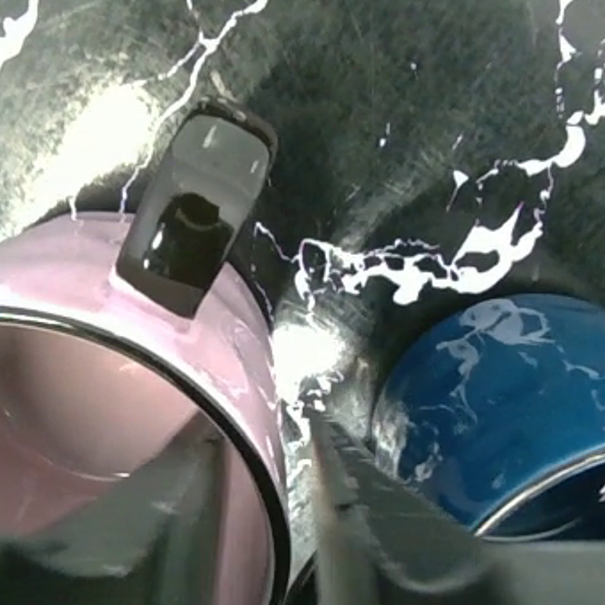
1. For the quickest grab of the pink cup near x=9, y=392, should the gripper parked at the left or right edge of the picture be used?
Left
2. Packing a shelf left to right in the order shown in the photo, does the dark blue cup near x=534, y=415 go in after or before the pink cup near x=9, y=392?
After
